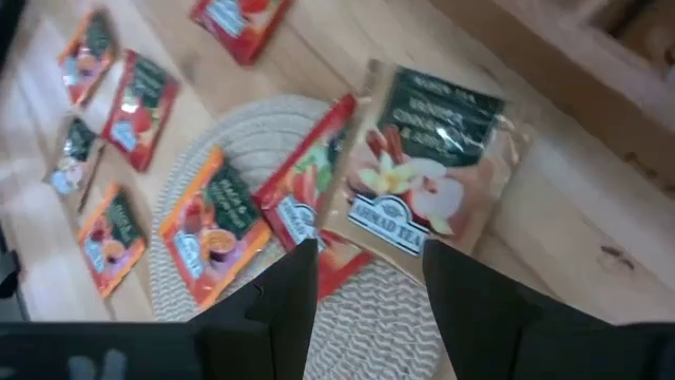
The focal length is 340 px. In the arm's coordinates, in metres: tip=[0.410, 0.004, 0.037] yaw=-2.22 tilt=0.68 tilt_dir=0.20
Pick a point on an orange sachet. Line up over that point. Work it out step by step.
Orange sachet: at (211, 228)
Spot straight below the gripper: (408, 242)
Gap right in the picture ≈ -0.117 m
Gap up in the picture ≈ 0.002 m
Picture right, in the arm's axes = (cos(yaw), sin(yaw)) = (cos(-2.22), sin(-2.22)) = (-0.605, -0.797)
Picture up, in the arm's axes = (-sin(yaw), cos(yaw)) = (0.797, -0.605)
Move = gap right × picture right + gap up × picture up = -0.117 × (-0.605, -0.797) + 0.002 × (0.797, -0.605) = (0.072, 0.092) m
Target = tip + move = (0.410, 0.004) + (0.072, 0.092) = (0.482, 0.096) m
Length of the move = √(0.072² + 0.092²) = 0.117 m
Lined up already (within 0.02 m)? 0.117 ≥ 0.02, so no
